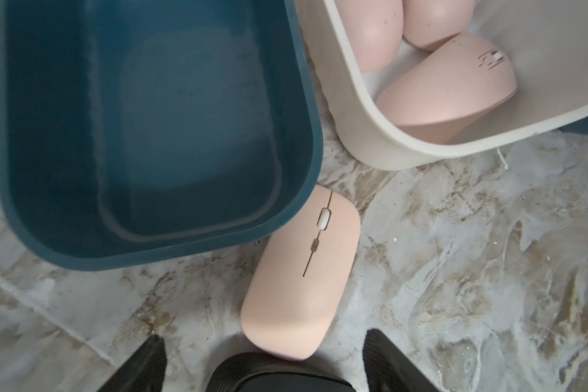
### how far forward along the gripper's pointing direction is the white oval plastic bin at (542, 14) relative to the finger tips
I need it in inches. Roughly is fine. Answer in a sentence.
The gripper's remaining advance to be level with the white oval plastic bin at (542, 14) is 5 in.

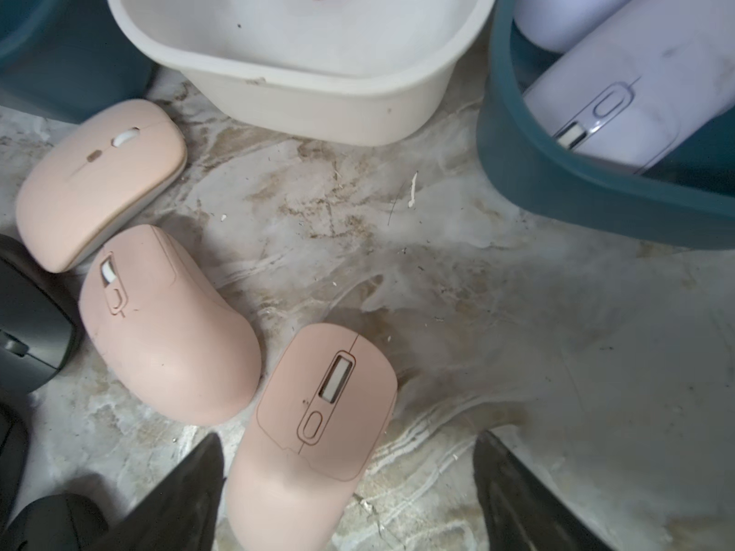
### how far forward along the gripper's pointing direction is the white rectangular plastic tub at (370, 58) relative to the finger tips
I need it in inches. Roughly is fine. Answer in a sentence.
The gripper's remaining advance to be level with the white rectangular plastic tub at (370, 58) is 6 in.

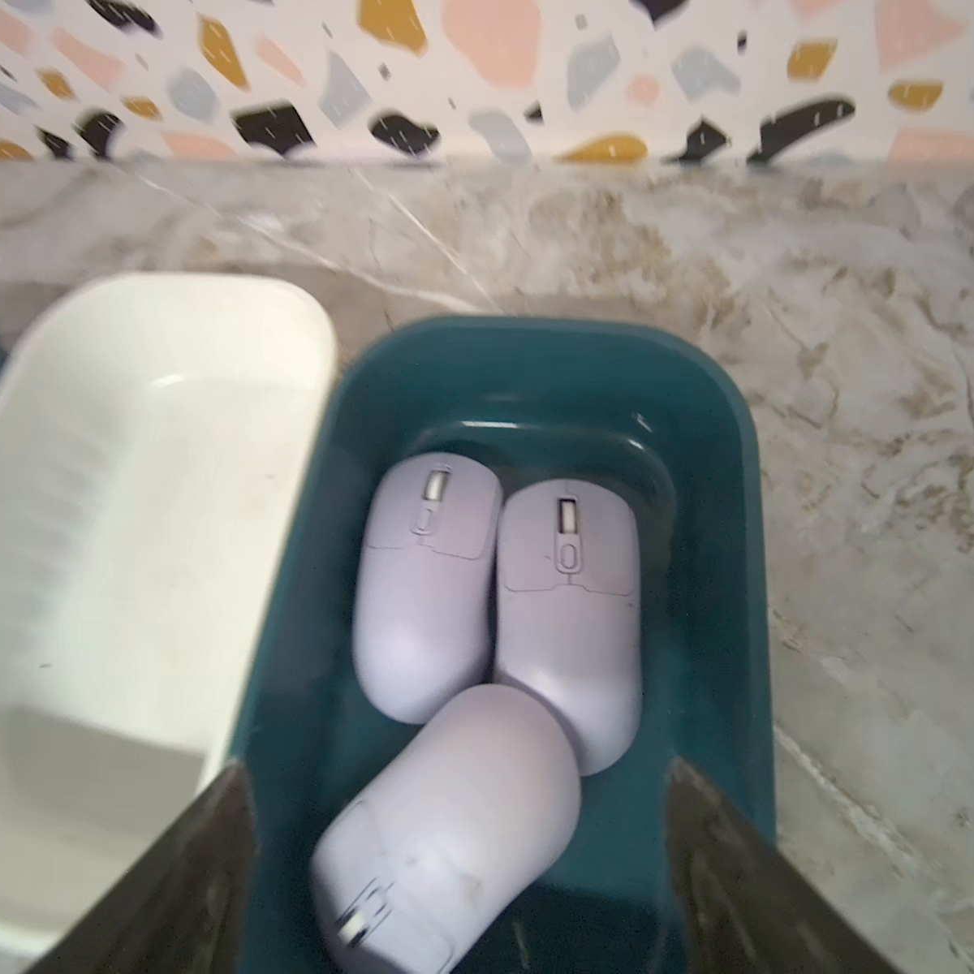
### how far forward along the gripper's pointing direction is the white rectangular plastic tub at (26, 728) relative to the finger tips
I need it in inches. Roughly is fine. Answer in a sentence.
The gripper's remaining advance to be level with the white rectangular plastic tub at (26, 728) is 5 in.

